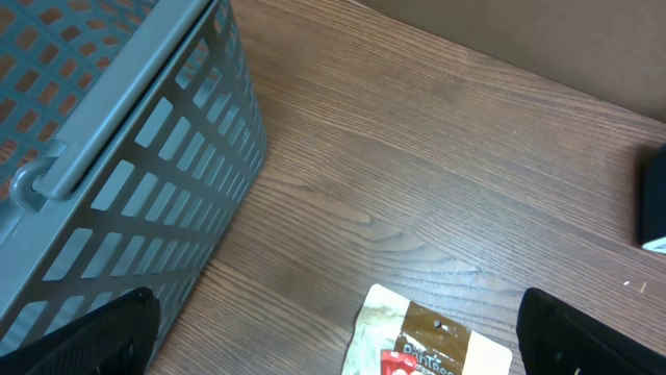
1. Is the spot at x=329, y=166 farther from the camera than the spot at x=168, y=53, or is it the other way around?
spot at x=329, y=166
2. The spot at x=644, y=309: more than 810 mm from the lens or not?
No
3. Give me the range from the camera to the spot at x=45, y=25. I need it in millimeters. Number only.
302
